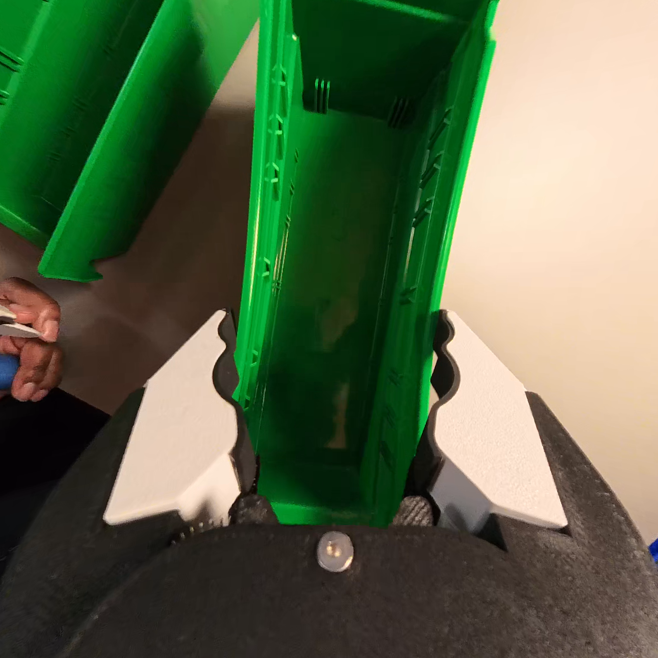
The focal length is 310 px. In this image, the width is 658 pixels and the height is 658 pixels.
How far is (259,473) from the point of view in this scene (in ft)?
0.670

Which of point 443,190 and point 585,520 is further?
point 443,190

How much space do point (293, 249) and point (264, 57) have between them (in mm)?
101

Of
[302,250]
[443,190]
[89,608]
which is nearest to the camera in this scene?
[89,608]

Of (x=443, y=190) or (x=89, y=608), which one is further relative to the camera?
(x=443, y=190)

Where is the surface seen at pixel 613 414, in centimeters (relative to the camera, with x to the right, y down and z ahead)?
(30.7, 9.2, 32.7)

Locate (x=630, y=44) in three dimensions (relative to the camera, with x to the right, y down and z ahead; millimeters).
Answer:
(242, -227, 251)

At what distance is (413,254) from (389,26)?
0.114m

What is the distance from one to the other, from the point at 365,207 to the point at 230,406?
180 mm

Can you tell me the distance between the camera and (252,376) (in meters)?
0.166

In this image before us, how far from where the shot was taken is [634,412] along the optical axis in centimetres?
32.7

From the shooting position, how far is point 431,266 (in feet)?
0.480

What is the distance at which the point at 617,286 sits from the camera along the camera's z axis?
11.64 inches

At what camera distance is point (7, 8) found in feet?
0.623

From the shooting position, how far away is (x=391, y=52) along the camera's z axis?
175 millimetres

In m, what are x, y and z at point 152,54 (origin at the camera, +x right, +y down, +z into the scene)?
(-0.093, -0.145, 0.171)

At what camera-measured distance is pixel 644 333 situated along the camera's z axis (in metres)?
0.306

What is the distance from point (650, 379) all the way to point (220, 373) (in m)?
0.433

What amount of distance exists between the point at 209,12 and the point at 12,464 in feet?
1.640

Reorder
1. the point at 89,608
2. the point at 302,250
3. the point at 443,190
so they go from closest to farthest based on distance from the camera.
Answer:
the point at 89,608, the point at 443,190, the point at 302,250

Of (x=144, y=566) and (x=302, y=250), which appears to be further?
(x=302, y=250)

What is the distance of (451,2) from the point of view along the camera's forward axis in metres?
0.147

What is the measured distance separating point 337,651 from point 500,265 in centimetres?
31.5
